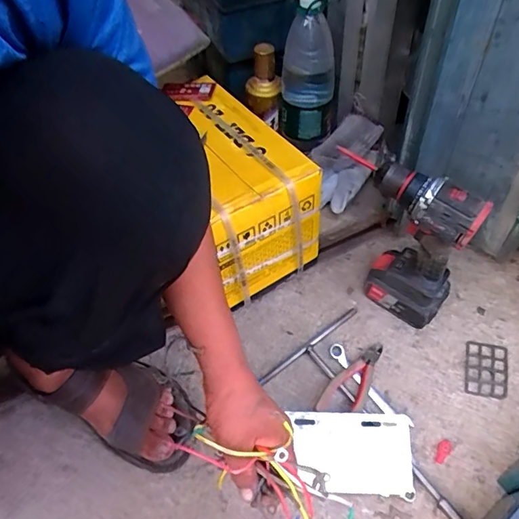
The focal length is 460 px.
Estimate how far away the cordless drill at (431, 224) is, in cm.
64.8
